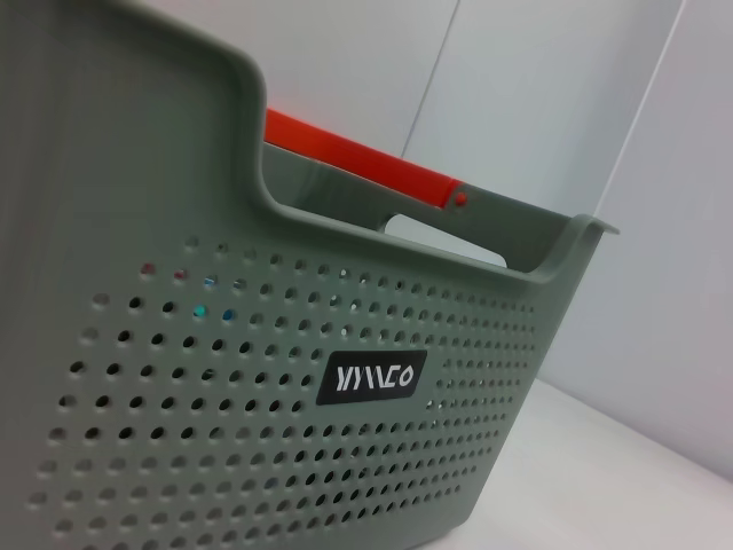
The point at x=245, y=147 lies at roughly 7.6 in from the camera.
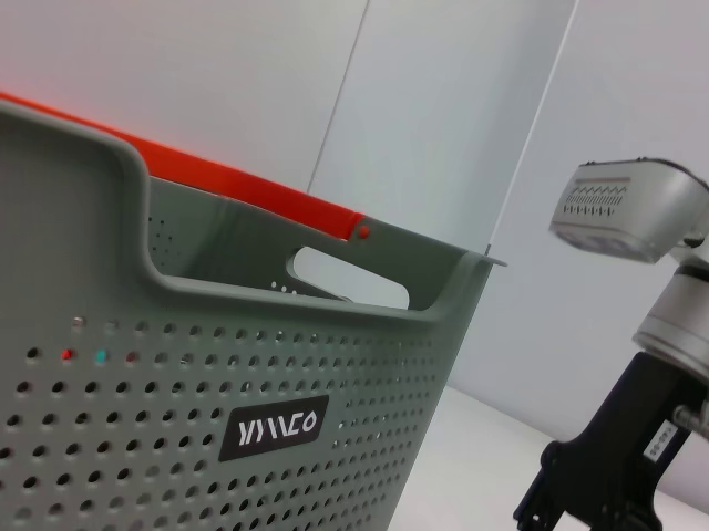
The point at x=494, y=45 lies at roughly 30.8 in from the camera.
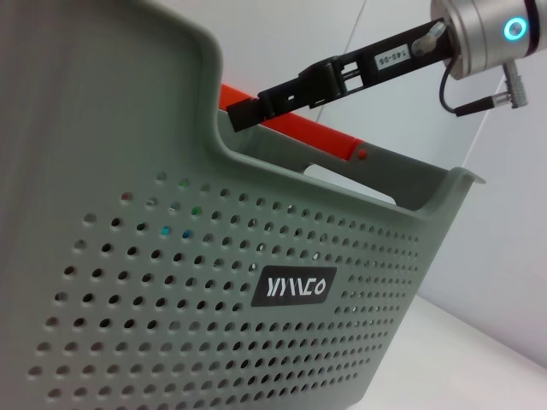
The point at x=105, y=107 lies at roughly 6.6 in from the camera.
